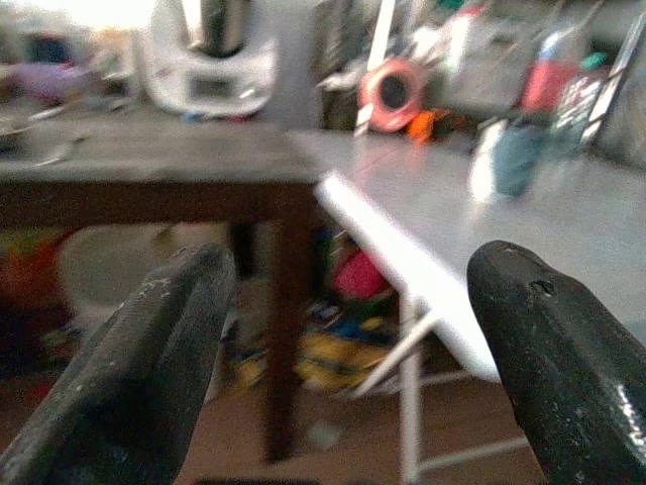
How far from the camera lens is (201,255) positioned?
0.291ft

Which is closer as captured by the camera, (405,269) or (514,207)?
(405,269)

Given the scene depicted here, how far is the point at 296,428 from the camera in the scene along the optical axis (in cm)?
102.6

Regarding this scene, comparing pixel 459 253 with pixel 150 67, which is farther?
pixel 150 67

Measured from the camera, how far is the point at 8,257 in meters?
1.003

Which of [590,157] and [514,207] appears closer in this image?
[514,207]

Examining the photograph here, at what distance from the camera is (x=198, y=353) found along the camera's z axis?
0.251 feet

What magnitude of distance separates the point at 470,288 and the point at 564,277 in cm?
2.6

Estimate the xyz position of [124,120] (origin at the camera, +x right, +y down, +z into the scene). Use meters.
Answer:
(-0.409, -0.252, 0.828)

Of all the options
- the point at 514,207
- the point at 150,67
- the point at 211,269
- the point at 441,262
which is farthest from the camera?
the point at 150,67

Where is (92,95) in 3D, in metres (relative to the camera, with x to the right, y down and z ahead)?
(-0.562, -0.359, 0.977)

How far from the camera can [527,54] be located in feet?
3.400

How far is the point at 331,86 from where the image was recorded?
3.379 feet

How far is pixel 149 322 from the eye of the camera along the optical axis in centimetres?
6.4

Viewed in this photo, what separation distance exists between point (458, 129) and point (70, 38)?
96.8 cm

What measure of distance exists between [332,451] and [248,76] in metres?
0.910

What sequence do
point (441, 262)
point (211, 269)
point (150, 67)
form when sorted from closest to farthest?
point (211, 269), point (441, 262), point (150, 67)

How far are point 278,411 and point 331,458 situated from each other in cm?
19.1

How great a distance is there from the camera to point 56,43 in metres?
0.992

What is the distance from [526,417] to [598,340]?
2.2 centimetres

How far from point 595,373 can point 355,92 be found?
3.411 ft

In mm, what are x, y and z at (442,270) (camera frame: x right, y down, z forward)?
(104, 23, 362)

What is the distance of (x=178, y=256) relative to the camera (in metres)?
0.088
